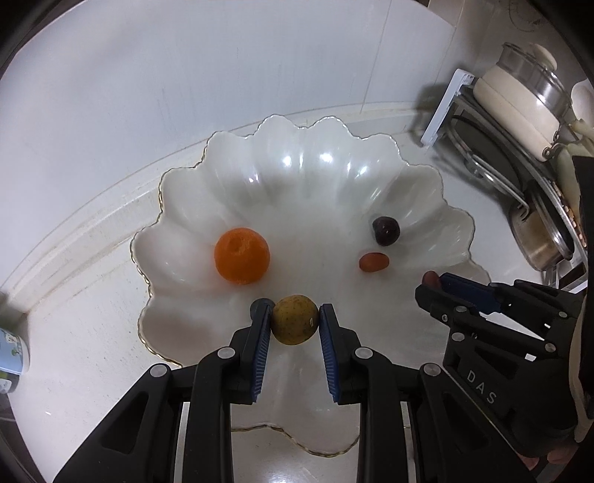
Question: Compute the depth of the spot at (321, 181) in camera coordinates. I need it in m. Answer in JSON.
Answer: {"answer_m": 0.239}

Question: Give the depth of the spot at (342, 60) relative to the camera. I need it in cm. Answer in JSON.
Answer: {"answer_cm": 18.6}

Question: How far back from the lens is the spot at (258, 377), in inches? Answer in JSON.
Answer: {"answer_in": 2.9}

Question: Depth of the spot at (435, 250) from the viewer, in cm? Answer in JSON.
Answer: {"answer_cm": 19.3}

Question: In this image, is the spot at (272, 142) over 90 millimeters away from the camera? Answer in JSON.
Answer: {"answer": true}

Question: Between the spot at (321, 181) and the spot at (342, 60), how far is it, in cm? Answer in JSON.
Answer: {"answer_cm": 15.2}

